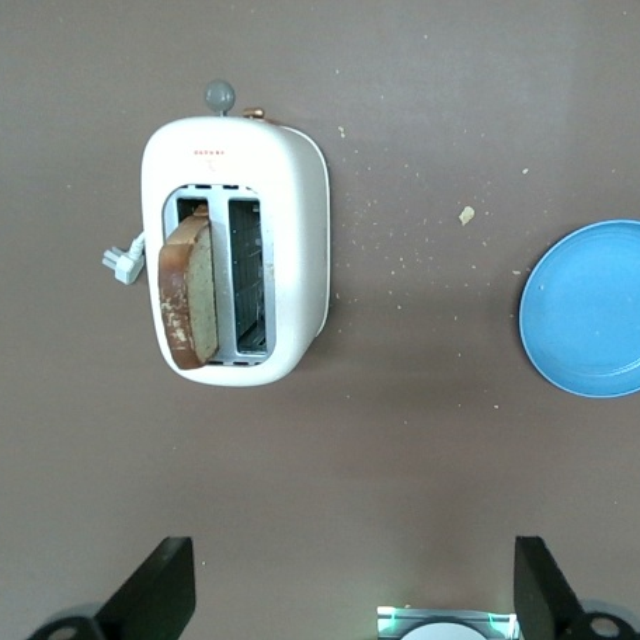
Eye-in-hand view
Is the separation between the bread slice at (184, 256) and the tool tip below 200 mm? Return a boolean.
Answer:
false
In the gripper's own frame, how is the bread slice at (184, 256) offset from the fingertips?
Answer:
left by 134 mm; up by 104 mm; forward by 224 mm
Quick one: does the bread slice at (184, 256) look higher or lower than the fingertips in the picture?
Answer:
higher
